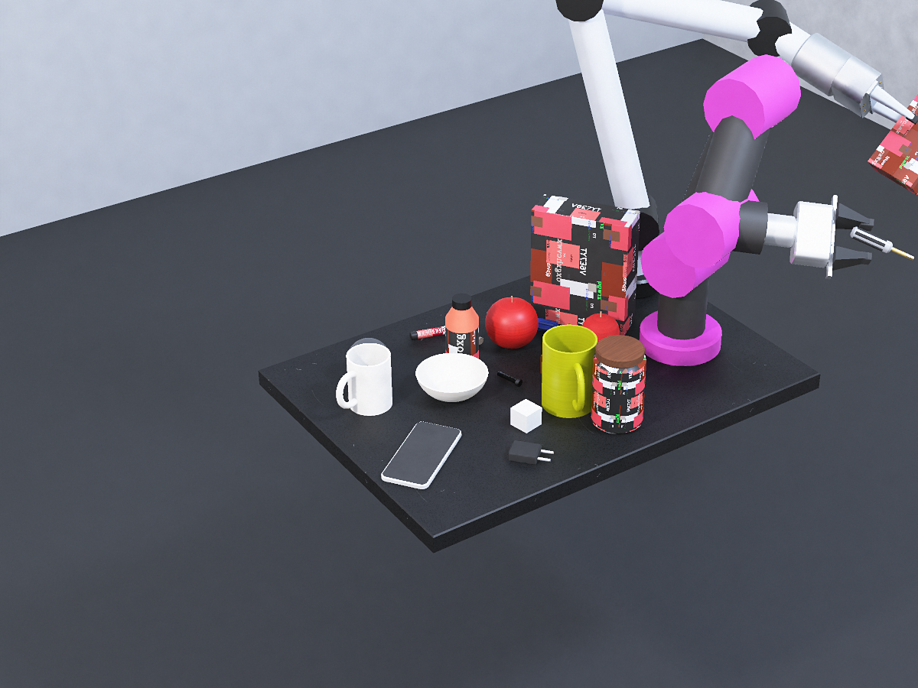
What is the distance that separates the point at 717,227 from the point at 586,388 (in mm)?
331

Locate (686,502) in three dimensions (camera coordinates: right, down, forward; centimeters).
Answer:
(46.7, 32.6, 349.6)

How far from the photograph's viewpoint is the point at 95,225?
453.8cm

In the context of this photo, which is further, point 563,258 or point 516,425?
point 563,258

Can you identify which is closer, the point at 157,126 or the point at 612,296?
the point at 612,296

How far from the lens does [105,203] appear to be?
4627 millimetres

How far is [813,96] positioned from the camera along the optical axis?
5.193m

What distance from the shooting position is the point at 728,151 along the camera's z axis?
2368 mm

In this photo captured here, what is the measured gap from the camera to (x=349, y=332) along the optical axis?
407.1 cm

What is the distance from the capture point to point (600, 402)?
2.466 metres

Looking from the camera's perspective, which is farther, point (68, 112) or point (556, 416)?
point (68, 112)

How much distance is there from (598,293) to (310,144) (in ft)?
7.774

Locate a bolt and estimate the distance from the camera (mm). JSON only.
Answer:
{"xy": [510, 378], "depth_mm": 2601}

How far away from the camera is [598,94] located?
2.642 metres

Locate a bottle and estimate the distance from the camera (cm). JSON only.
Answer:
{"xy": [462, 327], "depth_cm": 259.4}

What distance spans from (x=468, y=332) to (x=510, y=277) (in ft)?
5.545

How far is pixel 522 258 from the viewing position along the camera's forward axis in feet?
14.315

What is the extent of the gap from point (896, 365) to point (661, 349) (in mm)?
1464

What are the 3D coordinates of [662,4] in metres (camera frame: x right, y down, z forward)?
(0.312, -0.523, 2.621)
